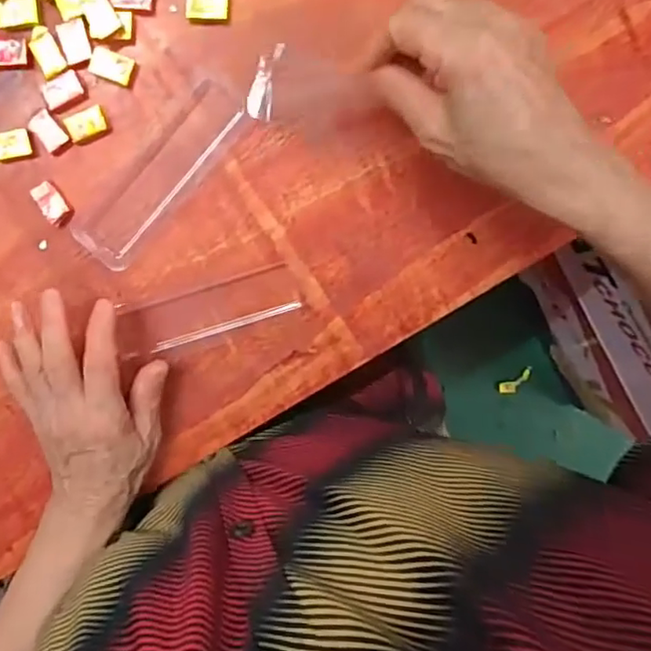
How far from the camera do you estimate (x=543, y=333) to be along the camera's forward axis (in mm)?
1089

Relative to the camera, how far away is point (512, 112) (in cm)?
26.7

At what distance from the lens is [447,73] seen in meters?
0.263

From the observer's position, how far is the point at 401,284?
0.388m

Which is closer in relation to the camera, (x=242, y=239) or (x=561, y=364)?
(x=242, y=239)

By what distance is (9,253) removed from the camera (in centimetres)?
35.7

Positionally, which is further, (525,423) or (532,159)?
(525,423)

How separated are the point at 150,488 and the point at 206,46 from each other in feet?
0.939

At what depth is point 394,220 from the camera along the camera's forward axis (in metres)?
0.378

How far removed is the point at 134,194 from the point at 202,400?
14.4 cm

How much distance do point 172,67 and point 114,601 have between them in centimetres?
30.4

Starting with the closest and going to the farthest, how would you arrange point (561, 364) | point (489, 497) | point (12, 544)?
point (489, 497), point (12, 544), point (561, 364)

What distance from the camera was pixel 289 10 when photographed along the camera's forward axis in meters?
0.346

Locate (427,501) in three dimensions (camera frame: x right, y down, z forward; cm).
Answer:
(4.5, 8.1, 29.3)

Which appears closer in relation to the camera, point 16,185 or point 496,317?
point 16,185

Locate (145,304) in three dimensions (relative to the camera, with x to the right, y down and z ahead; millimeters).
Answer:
(-121, -14, 373)

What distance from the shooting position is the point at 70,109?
13.36 inches

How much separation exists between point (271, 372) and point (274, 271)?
6.7 cm

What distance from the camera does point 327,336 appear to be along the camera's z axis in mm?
389

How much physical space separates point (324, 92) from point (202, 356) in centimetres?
18.5

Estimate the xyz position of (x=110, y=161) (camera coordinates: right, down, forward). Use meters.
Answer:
(-0.139, -0.106, 0.352)

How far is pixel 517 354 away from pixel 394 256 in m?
0.793

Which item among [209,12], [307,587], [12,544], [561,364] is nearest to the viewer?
[307,587]
